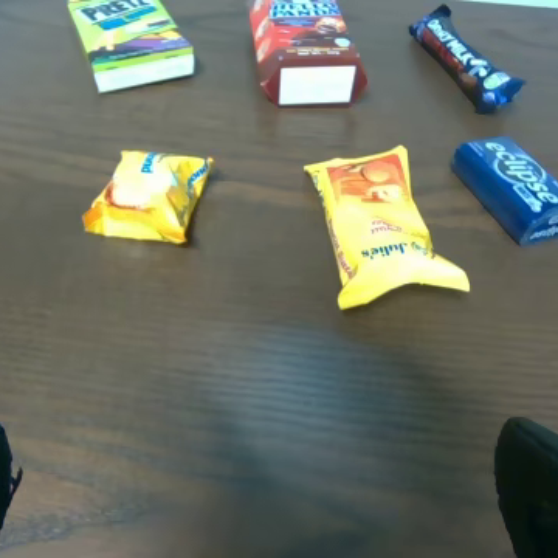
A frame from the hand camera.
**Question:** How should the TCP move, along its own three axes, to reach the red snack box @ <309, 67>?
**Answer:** In the end effector's own frame, reaching the red snack box @ <309, 67> takes a move of 4.4 centimeters to the right, 5.8 centimeters up and 31.7 centimeters forward.

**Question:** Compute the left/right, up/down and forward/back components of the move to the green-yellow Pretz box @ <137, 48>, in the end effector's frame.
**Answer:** Go 8.4 centimeters to the left, 7.1 centimeters up and 34.6 centimeters forward.

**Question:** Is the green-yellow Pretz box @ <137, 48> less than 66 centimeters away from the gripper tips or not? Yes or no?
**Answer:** yes

